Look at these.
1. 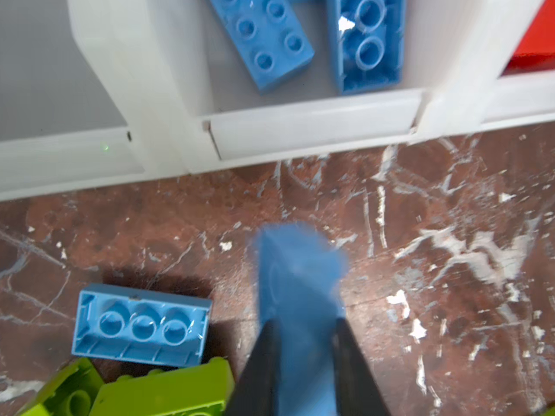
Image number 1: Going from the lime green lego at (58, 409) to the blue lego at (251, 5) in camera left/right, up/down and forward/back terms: 9 cm to the right, 18 cm up and 0 cm back.
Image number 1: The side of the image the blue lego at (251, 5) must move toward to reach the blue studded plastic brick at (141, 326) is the left.
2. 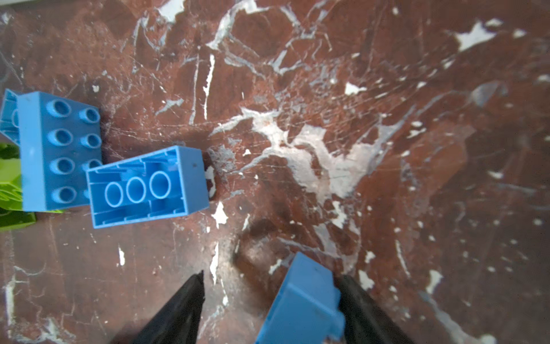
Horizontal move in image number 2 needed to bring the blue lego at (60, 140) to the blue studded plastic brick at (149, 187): right.
